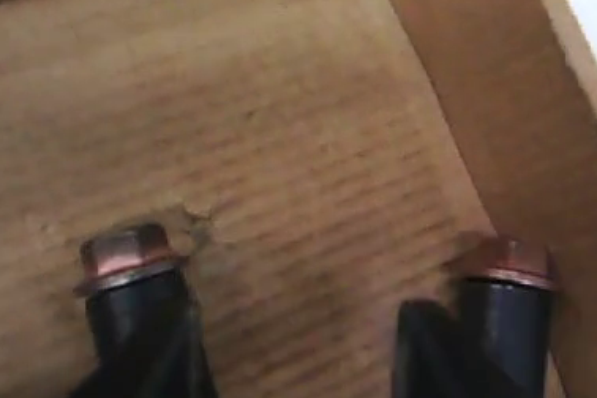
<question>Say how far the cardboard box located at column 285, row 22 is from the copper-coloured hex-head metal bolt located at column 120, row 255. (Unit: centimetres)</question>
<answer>6.5 centimetres or so.</answer>
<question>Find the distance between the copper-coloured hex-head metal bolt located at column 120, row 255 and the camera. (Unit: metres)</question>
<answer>The copper-coloured hex-head metal bolt located at column 120, row 255 sits about 0.132 metres away.</answer>
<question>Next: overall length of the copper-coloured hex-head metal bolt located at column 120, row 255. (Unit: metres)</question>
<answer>I'd put the copper-coloured hex-head metal bolt located at column 120, row 255 at 0.015 metres.</answer>
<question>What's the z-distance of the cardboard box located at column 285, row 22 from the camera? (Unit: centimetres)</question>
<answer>It's about 16.9 centimetres away.</answer>
